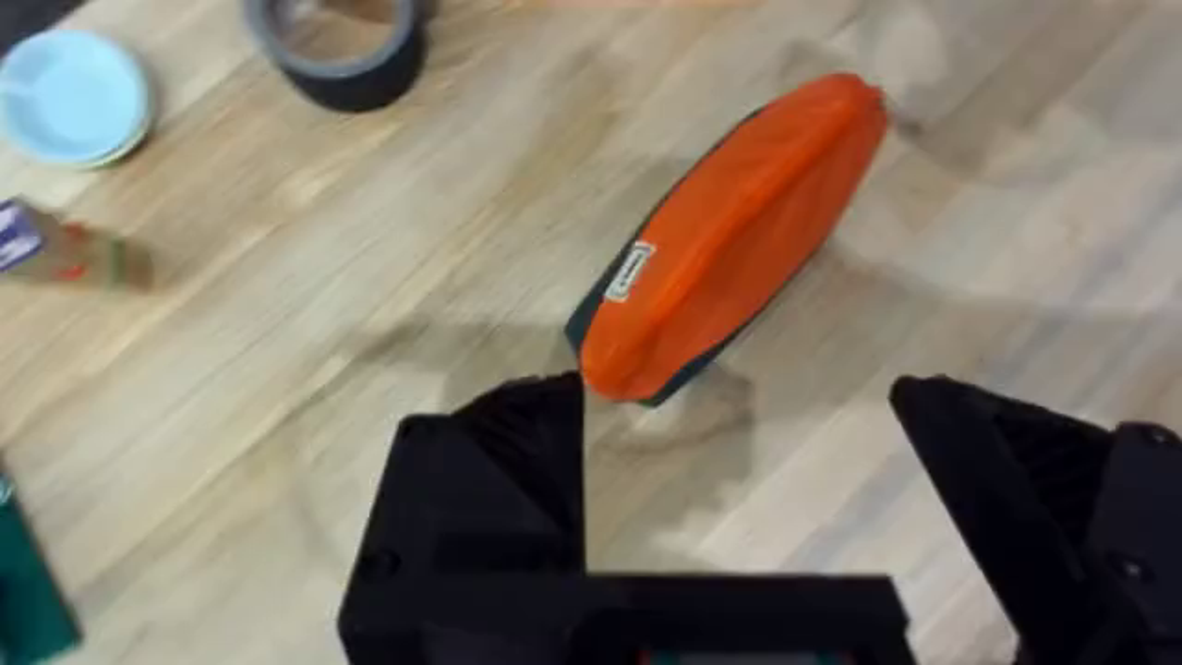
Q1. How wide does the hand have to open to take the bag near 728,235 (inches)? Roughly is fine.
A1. 3 inches

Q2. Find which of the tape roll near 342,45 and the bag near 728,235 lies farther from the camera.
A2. the tape roll

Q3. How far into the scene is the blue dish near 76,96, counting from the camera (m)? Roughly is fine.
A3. 0.39 meters

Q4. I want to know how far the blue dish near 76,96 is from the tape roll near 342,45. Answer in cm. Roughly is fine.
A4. 15 centimeters

